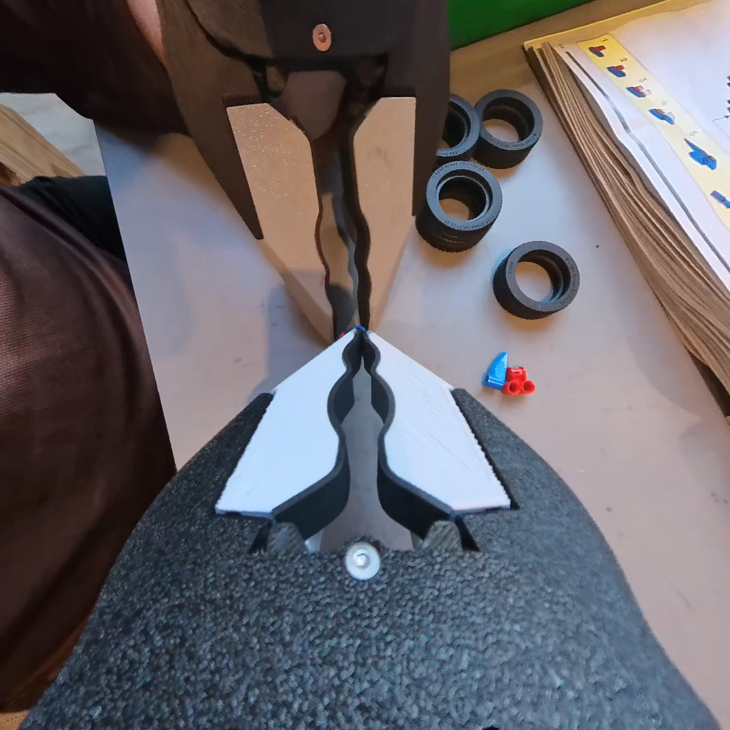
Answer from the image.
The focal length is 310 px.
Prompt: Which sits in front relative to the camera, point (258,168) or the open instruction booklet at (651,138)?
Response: point (258,168)

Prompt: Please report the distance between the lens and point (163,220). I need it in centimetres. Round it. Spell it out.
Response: eighteen centimetres

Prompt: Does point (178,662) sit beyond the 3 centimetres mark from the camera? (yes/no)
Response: yes

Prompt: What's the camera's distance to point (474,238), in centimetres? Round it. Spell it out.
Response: seventeen centimetres

